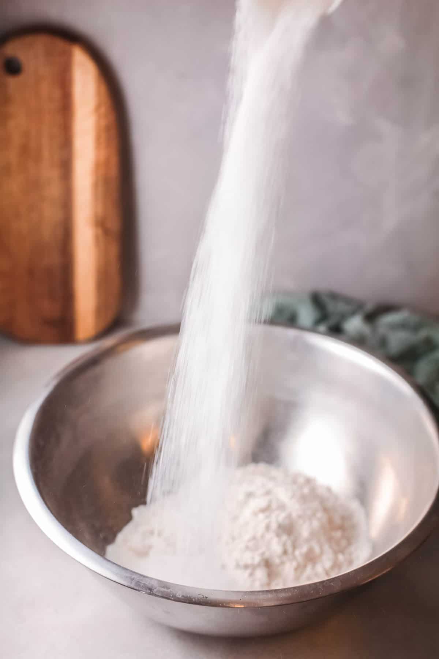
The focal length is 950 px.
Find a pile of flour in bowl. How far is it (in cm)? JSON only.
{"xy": [252, 536], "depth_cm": 55.9}
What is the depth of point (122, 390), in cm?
65.1
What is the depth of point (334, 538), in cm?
57.7
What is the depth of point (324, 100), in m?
0.70
